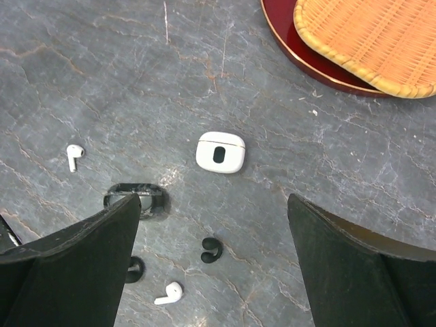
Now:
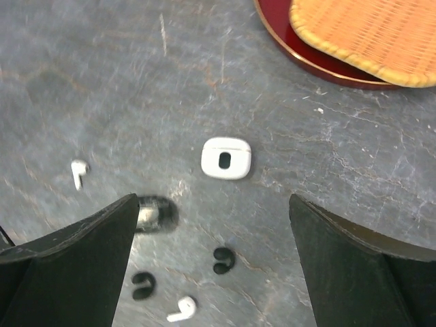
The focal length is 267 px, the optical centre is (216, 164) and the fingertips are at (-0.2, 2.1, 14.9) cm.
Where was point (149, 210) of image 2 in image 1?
[142, 198]
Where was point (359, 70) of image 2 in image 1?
[355, 77]
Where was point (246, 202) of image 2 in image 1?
[237, 196]
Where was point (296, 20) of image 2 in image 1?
[299, 21]
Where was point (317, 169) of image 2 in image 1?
[307, 169]
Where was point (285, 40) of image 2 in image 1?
[286, 40]
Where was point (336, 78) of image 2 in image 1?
[333, 82]
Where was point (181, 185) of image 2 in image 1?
[175, 175]
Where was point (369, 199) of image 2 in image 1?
[353, 201]
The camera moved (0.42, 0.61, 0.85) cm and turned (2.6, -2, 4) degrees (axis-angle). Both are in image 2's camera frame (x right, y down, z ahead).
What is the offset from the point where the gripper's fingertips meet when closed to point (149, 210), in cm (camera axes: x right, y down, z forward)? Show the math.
Same point in image 1: (142, 198)
Lens distortion: small
With the camera's turn undone = (142, 198) rotated by (-2.6, 2, -4) degrees = (154, 215)
Disparity in x = 154 - 149 = 5 px, too small to triangulate
Depth by eye: about 27.6 cm
Right of the camera: about -7.0 cm
Down from the camera: about 4.9 cm
Offset = (right, down, depth) - fingertips = (-7.0, 4.9, 27.6) - (-0.2, 2.1, 14.9) = (-6.8, 2.8, 12.7) cm
Would the fingertips close on that exact spot? no
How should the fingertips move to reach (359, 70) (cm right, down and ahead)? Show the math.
Same point in image 1: (355, 77)
Lens distortion: small
With the camera's turn undone = (355, 77) rotated by (-2.6, 2, -4) degrees = (359, 79)
Disparity in y = 79 - 70 = 9 px, too small to triangulate
Depth by eye: about 29.4 cm
Right of the camera: about 15.9 cm
Down from the camera: about -10.4 cm
Offset = (right, down, depth) - fingertips = (15.9, -10.4, 29.4) - (-0.2, 2.1, 14.9) = (16.1, -12.5, 14.5) cm
Would the fingertips close on that exact spot? no
